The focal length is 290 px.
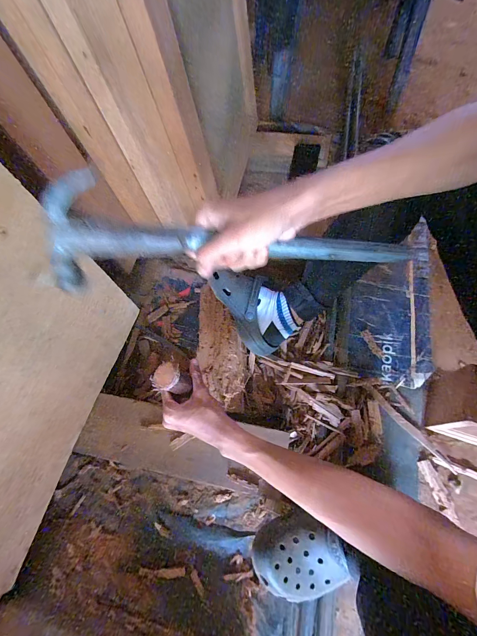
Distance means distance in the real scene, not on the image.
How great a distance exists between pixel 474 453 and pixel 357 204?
0.589 metres

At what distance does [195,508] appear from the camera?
0.561m

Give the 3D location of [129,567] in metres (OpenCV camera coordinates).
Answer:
(-0.198, 0.456, 0.522)

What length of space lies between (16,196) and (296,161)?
0.423 metres

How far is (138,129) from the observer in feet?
1.655

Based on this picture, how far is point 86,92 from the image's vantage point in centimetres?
46.2

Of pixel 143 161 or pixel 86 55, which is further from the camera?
pixel 143 161

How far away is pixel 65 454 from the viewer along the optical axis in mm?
539

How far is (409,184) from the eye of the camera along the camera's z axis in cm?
29.0

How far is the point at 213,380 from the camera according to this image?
607 mm

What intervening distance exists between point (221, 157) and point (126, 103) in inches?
6.80

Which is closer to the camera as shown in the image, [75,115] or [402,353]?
[75,115]

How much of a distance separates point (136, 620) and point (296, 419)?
1.396 feet

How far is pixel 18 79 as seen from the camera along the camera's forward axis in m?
0.447

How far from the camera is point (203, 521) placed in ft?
1.808

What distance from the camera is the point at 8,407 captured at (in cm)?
42.2

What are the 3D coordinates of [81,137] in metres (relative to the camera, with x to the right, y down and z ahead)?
(-0.289, -0.331, 0.524)

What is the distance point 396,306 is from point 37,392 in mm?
759

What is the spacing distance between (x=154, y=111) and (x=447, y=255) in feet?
1.763

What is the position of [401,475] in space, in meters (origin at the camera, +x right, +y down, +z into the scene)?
(0.317, 0.308, 0.557)

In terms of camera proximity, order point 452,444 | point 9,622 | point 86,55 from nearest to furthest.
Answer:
point 86,55 → point 9,622 → point 452,444

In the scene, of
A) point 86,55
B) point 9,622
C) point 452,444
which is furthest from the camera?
point 452,444
